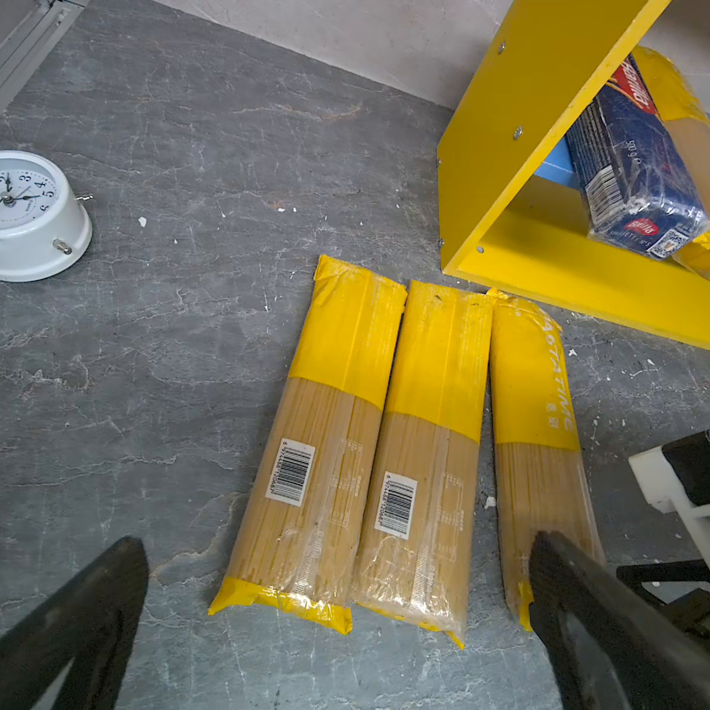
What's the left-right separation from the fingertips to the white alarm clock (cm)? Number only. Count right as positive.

-23.6

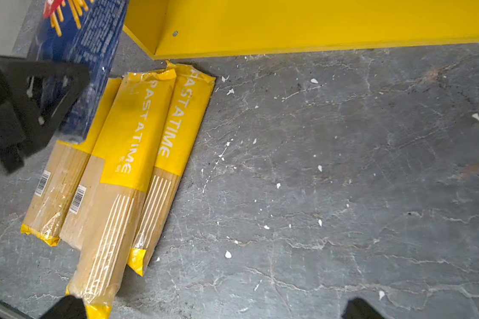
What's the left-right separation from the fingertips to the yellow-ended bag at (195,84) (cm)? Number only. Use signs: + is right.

-2.2

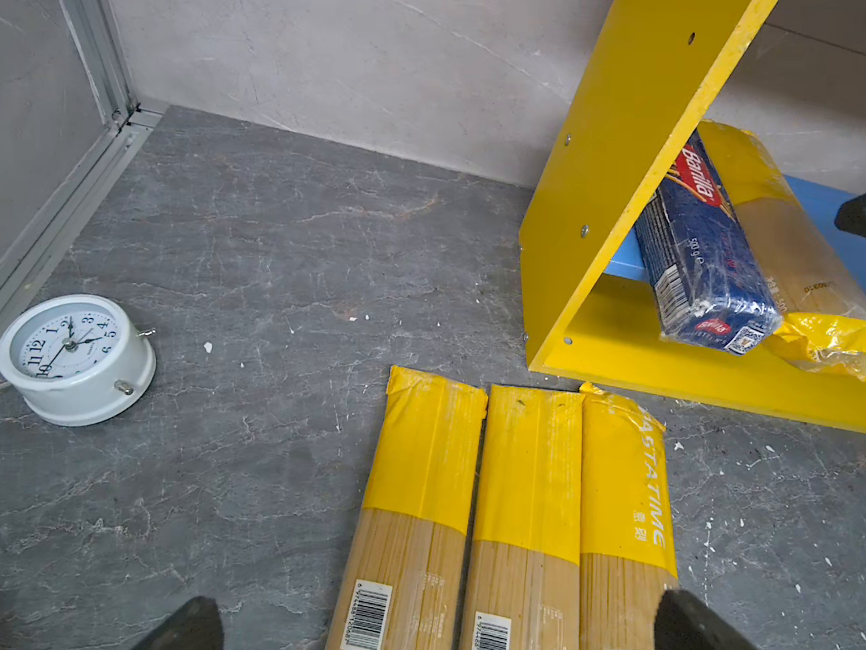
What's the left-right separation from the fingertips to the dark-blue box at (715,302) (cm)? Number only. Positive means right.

17.6

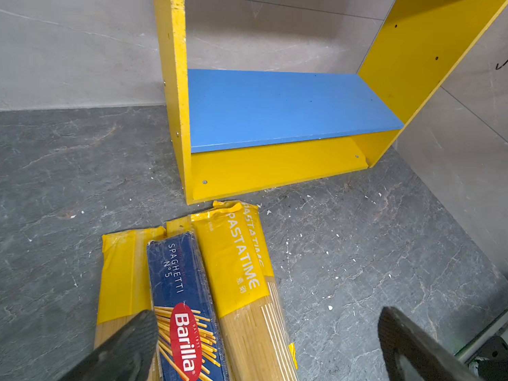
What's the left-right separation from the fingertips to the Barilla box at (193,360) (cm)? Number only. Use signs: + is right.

-8.8

